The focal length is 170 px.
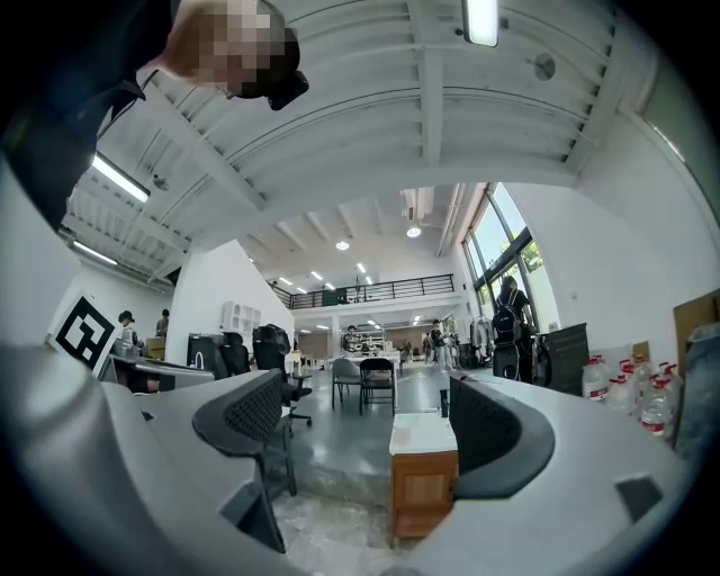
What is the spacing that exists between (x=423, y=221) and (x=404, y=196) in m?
1.500

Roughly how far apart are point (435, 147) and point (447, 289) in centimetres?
612.6

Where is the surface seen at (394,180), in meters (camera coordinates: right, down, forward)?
(0.298, -0.989, 1.361)

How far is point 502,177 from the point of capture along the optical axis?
3.883ft

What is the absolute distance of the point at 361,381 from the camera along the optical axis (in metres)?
2.207

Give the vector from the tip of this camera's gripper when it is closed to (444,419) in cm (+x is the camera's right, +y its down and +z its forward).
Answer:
(49.2, 69.7, 67.6)

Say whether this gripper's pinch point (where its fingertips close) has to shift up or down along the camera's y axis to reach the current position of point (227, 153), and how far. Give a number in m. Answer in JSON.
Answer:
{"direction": "up", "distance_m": 1.313}

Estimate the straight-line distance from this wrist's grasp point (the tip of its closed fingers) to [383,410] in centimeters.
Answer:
260.8

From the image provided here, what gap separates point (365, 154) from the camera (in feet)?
4.356

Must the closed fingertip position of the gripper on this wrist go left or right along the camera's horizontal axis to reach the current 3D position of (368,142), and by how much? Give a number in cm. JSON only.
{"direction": "right", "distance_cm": 6.9}

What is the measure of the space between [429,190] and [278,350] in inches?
212.95

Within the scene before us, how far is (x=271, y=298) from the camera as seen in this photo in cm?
450.4

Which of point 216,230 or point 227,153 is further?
point 216,230

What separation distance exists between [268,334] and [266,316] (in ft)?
10.110

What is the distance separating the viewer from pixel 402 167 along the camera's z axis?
1337 millimetres

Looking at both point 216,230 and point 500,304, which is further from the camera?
point 216,230

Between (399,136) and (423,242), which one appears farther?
(423,242)

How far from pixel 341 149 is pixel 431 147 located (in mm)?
783

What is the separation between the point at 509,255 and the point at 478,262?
1.915m

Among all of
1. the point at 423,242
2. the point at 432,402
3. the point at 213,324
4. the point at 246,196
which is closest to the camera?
the point at 246,196

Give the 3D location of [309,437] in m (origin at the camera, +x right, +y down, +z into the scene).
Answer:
(-0.515, 1.475, 1.341)

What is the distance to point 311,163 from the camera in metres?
1.368

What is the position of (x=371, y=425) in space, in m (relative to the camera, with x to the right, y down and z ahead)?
(0.119, 1.547, 1.621)

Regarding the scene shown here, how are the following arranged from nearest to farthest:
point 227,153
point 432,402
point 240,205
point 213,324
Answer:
point 227,153 < point 240,205 < point 432,402 < point 213,324

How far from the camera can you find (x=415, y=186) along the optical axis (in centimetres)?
141.3

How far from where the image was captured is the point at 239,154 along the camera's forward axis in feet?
3.638

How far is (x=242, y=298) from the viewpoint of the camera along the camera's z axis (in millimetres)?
3513
